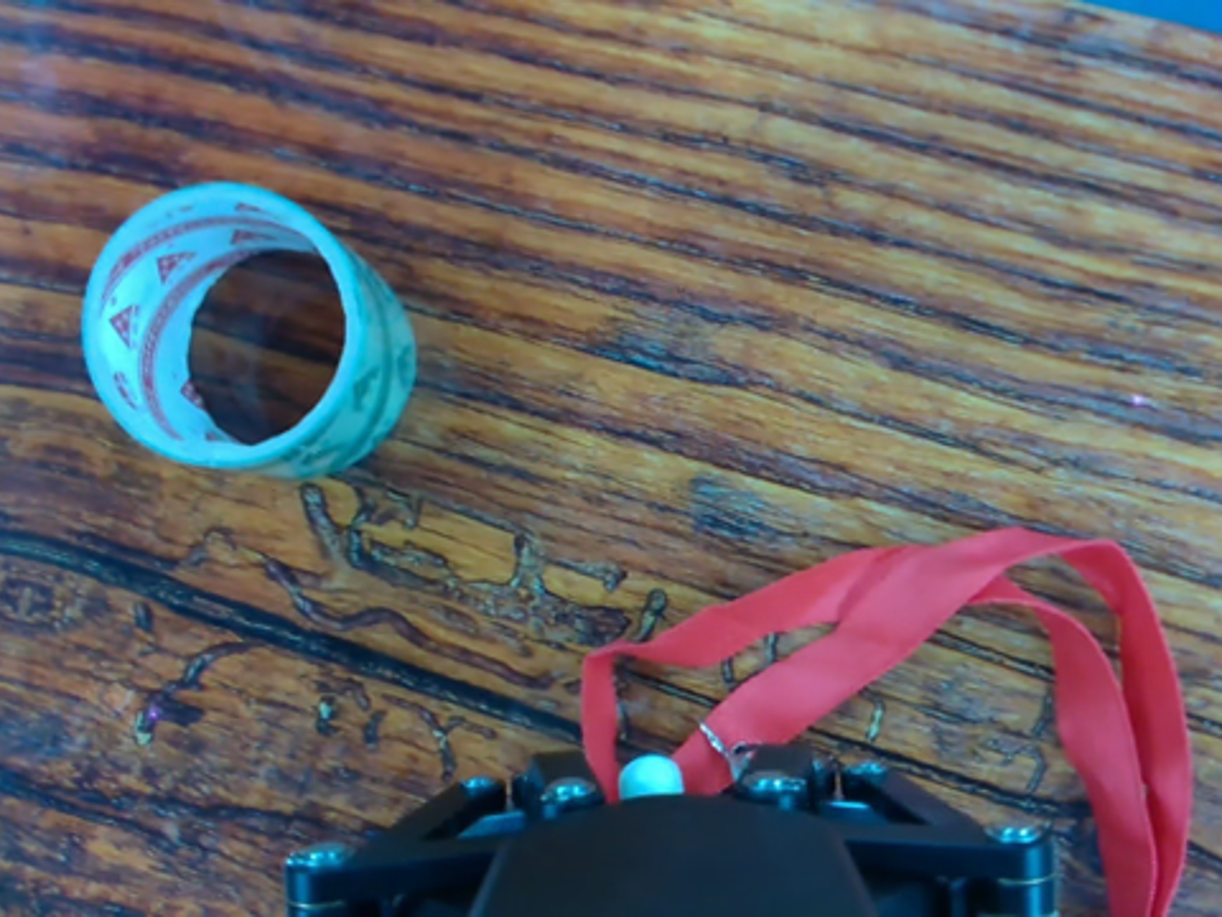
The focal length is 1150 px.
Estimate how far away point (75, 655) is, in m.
0.410
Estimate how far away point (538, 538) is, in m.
0.408
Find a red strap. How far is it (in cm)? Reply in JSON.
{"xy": [889, 589], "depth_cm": 38.9}
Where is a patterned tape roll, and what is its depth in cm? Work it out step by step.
Pixel: (212, 225)
Edges: (153, 447), (332, 238)
Size in pixels = √((332 - 153)² + (447 - 238)²) = 275 px
Actual size ≈ 8.3 cm
Distance = focal length · actual size / size in pixels = 1150 · 8.3 / 275 = 34.7 cm
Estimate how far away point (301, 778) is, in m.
0.405
